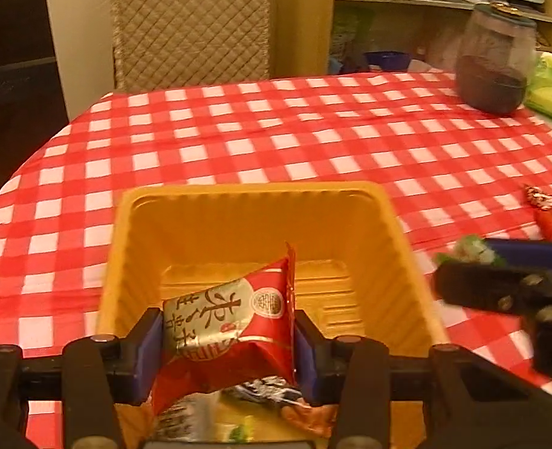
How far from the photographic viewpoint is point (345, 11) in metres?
1.414

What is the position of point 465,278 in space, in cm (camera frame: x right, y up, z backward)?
(7.4, -2.1, -16.4)

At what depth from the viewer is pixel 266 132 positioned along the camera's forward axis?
0.550 meters

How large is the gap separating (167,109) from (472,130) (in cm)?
43.8

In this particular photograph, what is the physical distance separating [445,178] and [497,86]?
24.1cm

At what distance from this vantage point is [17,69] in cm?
253.9

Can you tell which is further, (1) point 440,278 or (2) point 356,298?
(2) point 356,298

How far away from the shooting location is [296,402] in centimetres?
27.0

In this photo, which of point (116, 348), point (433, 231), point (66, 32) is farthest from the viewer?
point (66, 32)

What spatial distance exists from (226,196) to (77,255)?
0.491 feet

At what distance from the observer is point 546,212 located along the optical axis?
428 mm

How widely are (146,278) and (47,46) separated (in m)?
2.904

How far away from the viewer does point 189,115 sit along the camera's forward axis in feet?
1.905

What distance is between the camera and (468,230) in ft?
1.442

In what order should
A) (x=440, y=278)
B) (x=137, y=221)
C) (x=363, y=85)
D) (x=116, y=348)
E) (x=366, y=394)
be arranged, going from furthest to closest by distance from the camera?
(x=363, y=85), (x=137, y=221), (x=440, y=278), (x=116, y=348), (x=366, y=394)

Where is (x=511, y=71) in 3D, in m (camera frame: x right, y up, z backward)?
(0.370, 0.230, -0.601)

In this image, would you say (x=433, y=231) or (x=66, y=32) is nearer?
(x=433, y=231)

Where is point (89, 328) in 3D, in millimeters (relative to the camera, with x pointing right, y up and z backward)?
(-141, -82, -319)

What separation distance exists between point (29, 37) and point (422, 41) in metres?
2.448

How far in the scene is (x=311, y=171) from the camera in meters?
0.500

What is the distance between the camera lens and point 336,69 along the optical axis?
1208 millimetres

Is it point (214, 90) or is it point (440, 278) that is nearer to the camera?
point (440, 278)

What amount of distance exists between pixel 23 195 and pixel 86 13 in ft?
3.391
